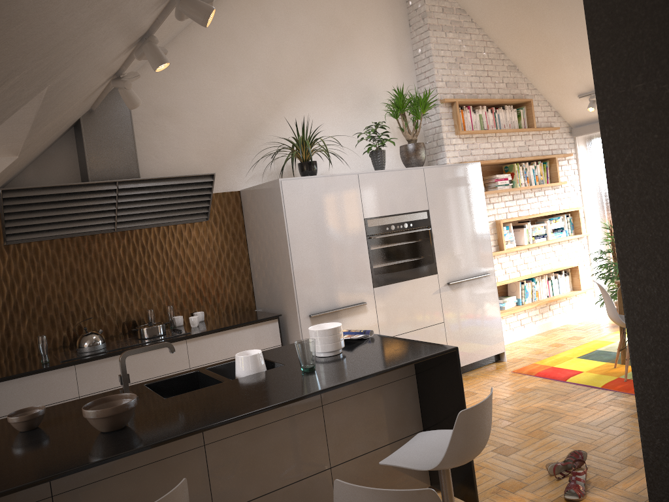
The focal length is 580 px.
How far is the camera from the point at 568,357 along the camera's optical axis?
5.56 metres

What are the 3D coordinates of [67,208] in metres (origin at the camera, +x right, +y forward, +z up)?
(-1.96, 4.25, 0.13)

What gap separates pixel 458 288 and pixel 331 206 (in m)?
1.57

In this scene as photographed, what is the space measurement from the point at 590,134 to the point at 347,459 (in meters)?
5.75

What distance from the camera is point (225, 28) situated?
5.22m

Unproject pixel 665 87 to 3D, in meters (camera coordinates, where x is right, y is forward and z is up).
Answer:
(0.29, 0.50, 0.12)

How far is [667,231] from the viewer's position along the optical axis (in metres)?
0.51

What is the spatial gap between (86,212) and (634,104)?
439 centimetres

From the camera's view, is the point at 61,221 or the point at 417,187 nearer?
the point at 61,221

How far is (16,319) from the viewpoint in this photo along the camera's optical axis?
13.8 feet

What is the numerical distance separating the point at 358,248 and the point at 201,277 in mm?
1364

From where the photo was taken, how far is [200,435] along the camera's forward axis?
8.19ft

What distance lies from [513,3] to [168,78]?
144 inches

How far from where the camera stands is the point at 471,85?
6.45m

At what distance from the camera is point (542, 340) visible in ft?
20.9

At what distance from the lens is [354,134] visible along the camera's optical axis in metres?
5.90

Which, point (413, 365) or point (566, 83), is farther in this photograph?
point (566, 83)

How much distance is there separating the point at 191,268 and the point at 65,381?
4.62 ft

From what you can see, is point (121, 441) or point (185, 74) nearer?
point (121, 441)

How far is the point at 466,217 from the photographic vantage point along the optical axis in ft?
18.3

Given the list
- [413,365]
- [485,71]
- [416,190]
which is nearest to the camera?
[413,365]

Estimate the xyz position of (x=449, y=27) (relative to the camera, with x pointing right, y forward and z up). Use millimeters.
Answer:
(1259, 6322, 2168)

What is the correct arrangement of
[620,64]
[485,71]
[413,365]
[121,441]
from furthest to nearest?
[485,71] > [413,365] > [121,441] > [620,64]
